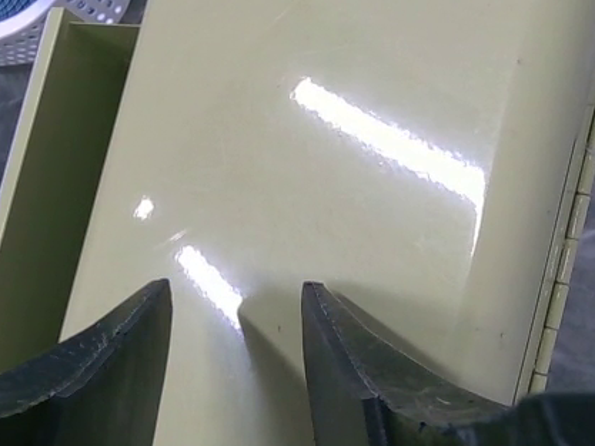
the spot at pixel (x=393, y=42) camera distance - 15.4 cm
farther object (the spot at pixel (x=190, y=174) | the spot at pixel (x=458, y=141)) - The spot at pixel (x=190, y=174)
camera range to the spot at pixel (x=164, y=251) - 17.6 cm
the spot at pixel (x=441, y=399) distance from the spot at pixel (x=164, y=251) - 11.9 cm
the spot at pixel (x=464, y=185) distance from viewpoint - 14.2 cm
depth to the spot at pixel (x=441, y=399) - 7.5 cm
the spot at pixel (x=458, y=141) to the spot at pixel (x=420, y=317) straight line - 4.5 cm
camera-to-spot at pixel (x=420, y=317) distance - 14.1 cm
